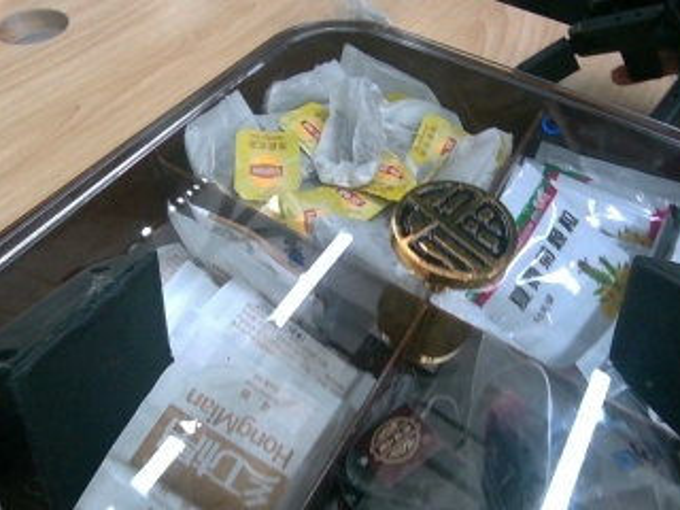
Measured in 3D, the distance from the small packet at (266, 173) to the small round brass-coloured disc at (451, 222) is 4.1 in.
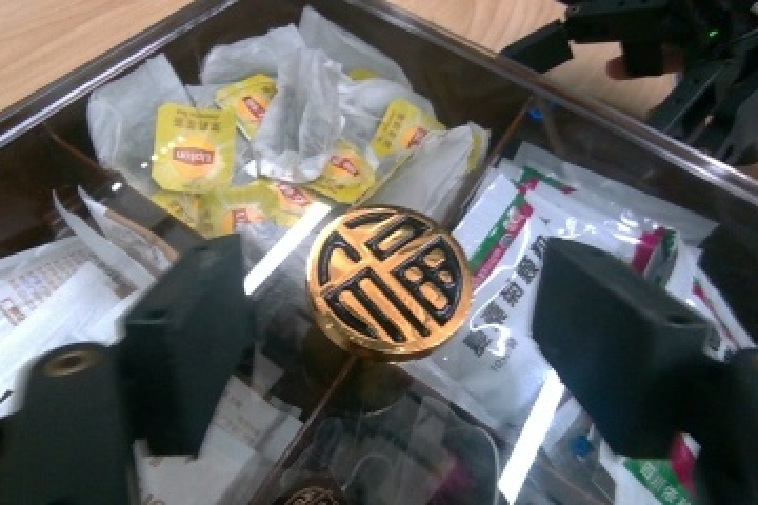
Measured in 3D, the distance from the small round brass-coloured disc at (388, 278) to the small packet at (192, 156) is 4.2 in.
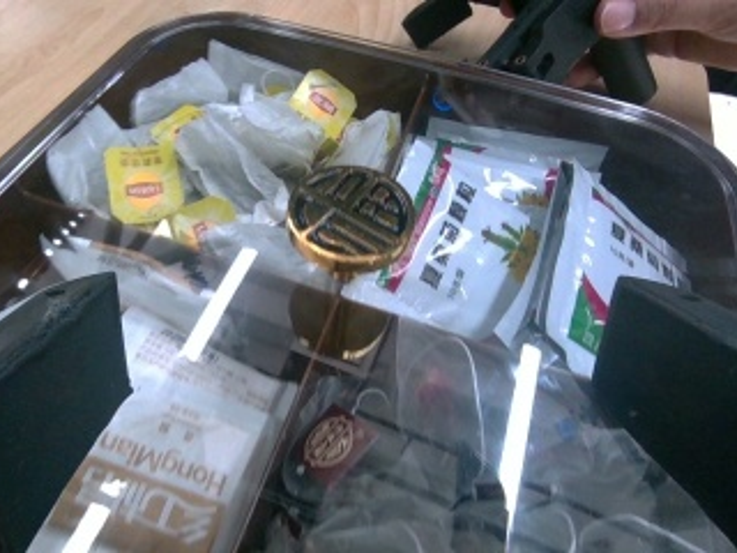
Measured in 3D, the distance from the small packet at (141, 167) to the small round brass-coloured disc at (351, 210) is 4.4 in.
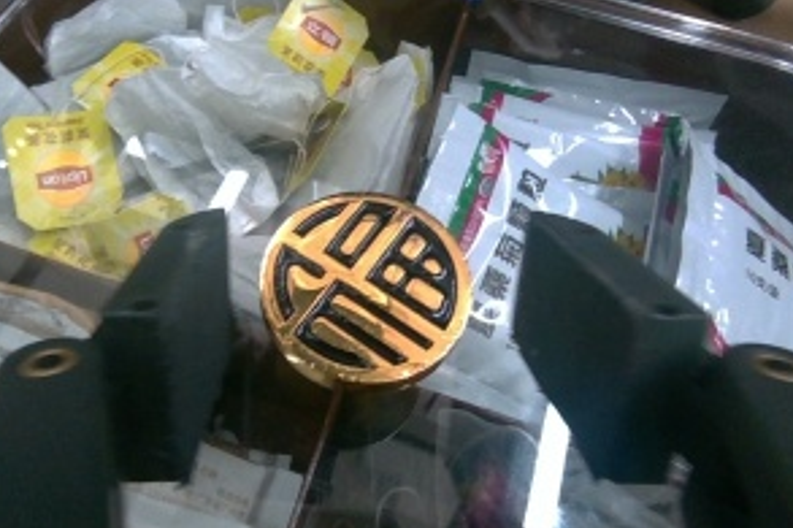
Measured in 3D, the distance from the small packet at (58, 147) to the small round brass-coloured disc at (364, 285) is 4.4 in.
